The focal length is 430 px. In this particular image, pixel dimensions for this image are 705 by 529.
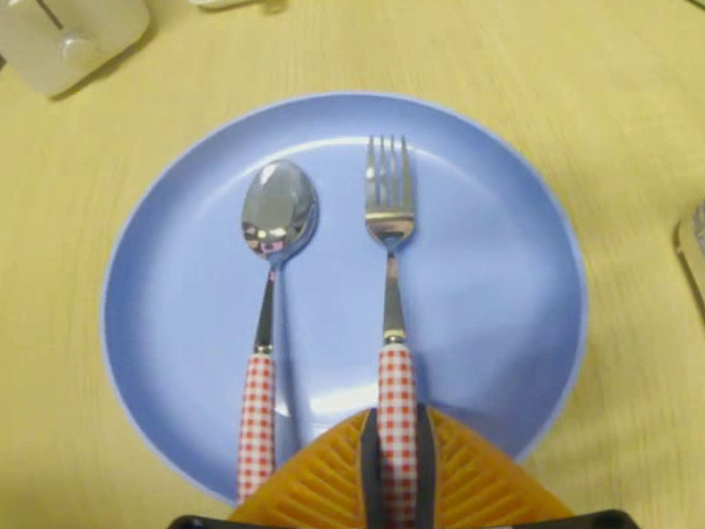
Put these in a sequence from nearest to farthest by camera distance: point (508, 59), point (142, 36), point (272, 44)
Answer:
point (508, 59) → point (272, 44) → point (142, 36)

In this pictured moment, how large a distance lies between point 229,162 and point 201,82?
120 mm

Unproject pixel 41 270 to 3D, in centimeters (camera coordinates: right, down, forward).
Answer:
(-20.7, 0.7, 23.1)

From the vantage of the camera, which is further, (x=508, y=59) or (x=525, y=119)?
(x=508, y=59)

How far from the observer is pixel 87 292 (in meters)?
0.217

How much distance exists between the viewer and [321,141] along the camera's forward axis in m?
0.216

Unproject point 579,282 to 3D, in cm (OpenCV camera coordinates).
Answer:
(8.6, 0.9, 14.9)

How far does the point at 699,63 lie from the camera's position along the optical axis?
218 mm

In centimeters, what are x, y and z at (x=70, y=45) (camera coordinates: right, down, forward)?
(-24.6, -20.2, 25.7)

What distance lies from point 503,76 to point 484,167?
0.330 feet

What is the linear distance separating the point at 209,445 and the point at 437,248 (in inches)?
5.55

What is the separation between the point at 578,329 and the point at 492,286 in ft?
0.143

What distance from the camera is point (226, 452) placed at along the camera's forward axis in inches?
6.38

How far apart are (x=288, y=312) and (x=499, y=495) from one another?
4.95 inches

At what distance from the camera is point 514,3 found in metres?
0.266

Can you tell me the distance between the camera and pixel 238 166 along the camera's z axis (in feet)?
0.700

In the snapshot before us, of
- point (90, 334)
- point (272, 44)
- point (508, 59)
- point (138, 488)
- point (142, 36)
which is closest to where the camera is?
point (138, 488)

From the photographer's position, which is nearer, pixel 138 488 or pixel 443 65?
pixel 138 488

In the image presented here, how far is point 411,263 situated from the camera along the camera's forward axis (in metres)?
0.187

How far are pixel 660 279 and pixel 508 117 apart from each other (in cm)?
13.2

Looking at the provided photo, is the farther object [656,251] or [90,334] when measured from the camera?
[90,334]

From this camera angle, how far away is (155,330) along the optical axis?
7.39 inches

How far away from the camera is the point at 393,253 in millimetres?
185
